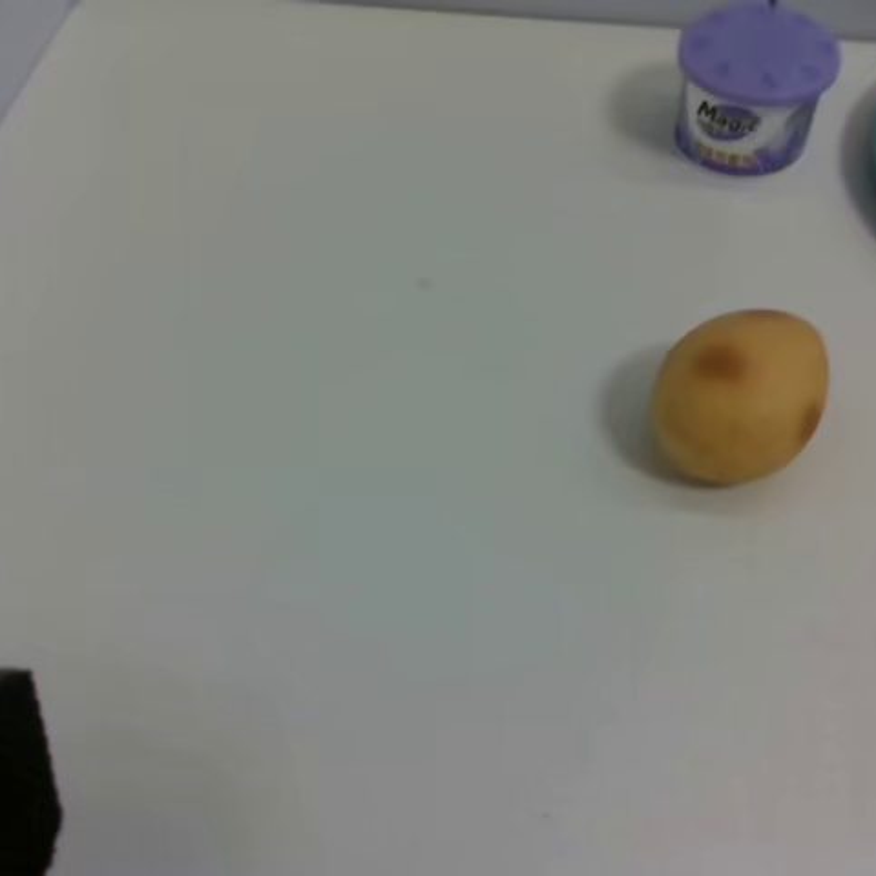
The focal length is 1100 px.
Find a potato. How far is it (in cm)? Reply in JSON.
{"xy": [738, 400], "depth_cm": 37.3}
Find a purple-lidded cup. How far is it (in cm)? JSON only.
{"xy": [758, 62], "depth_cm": 49.3}
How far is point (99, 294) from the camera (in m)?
0.475
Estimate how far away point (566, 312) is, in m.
0.475
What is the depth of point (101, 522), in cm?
40.0
